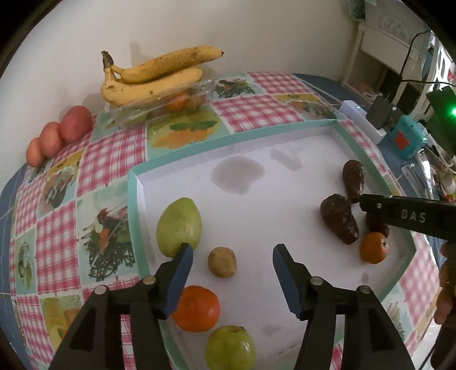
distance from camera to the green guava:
13 cm.
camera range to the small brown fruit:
13 cm.
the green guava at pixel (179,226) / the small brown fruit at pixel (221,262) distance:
4 cm.
